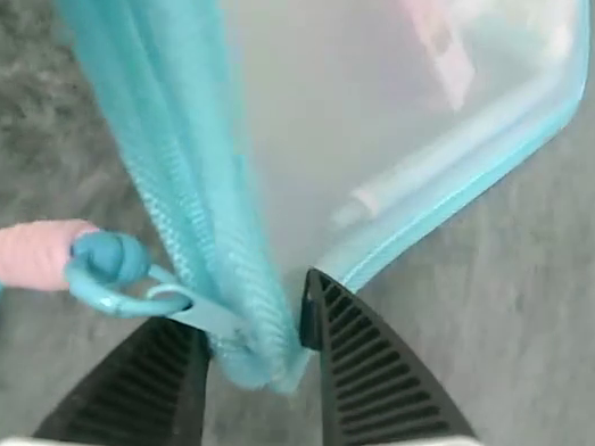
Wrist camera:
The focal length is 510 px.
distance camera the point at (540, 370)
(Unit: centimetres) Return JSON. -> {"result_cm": 22.2}
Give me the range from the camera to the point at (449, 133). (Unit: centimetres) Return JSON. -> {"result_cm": 19.1}
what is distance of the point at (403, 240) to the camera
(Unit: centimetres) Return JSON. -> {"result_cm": 18.8}
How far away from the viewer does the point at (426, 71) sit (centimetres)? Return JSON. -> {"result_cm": 18.6}
